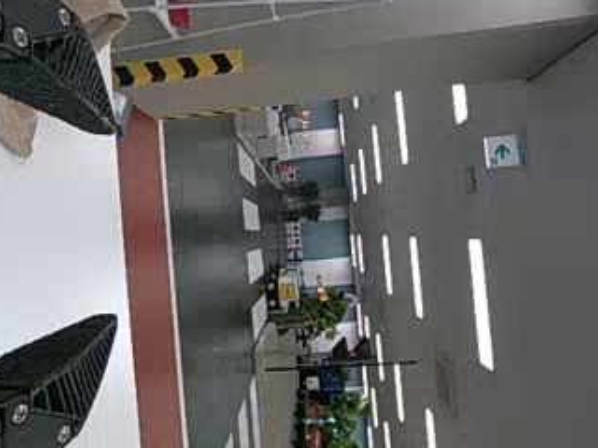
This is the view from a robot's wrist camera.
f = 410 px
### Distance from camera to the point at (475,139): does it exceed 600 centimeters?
No.

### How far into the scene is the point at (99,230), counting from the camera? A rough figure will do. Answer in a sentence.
The point at (99,230) has a depth from the camera of 21 inches.

